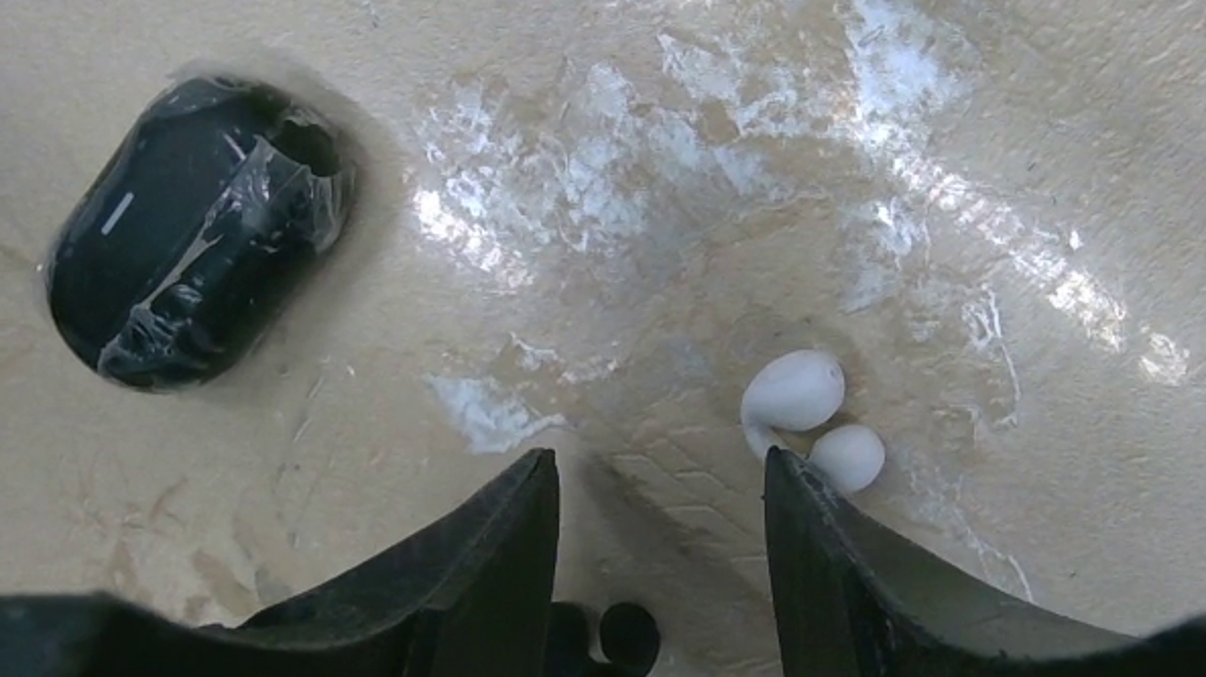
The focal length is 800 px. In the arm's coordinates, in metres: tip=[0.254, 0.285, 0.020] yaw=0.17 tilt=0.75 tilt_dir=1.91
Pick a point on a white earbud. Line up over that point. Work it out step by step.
White earbud: pixel (798, 393)
Where the gripper would land: (667, 454)
Gap right in the image ≈ 0.026 m
Gap up in the image ≈ 0.014 m
Image right, in the arm's axes = (cos(yaw), sin(yaw)) = (cos(0.17), sin(0.17)) = (0.986, 0.169)
Image up, in the arm's axes = (-sin(yaw), cos(yaw)) = (-0.169, 0.986)
Move = gap right × image right + gap up × image up = 0.026 × (0.986, 0.169) + 0.014 × (-0.169, 0.986) = (0.023, 0.018) m
New position = tip + move = (0.254, 0.285) + (0.023, 0.018) = (0.277, 0.303) m
Length of the move = √(0.023² + 0.018²) = 0.029 m
Already lined up (within 0.02 m)? 0.029 ≥ 0.02, so no
